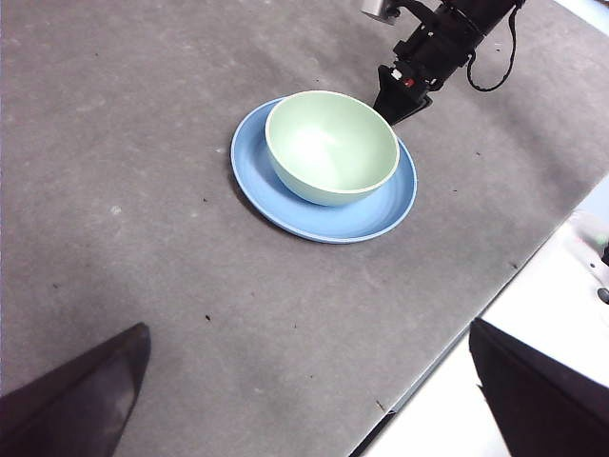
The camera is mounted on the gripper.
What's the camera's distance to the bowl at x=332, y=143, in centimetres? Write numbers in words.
forty-eight centimetres
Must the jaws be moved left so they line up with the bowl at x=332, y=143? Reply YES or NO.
NO
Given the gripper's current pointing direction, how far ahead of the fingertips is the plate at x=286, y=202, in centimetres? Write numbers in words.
thirty-one centimetres
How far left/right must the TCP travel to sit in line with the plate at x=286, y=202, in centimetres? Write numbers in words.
three centimetres left
